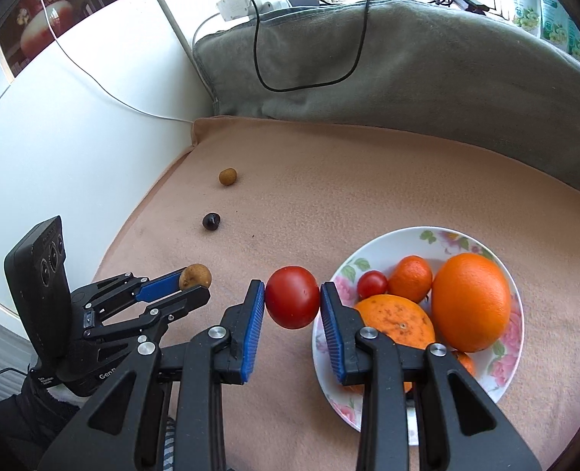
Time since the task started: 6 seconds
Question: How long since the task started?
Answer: 6 seconds

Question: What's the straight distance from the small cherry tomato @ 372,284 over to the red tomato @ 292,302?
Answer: Roughly 8.5 centimetres.

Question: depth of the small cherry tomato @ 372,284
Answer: Roughly 17.0 centimetres.

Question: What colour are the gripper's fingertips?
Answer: Blue

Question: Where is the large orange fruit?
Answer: The large orange fruit is in the floral dish.

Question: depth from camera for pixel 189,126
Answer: Roughly 43.0 centimetres.

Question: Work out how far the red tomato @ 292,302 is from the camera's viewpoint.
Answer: Roughly 11.2 centimetres.

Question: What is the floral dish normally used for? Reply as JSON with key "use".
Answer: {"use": "holding or serving food"}

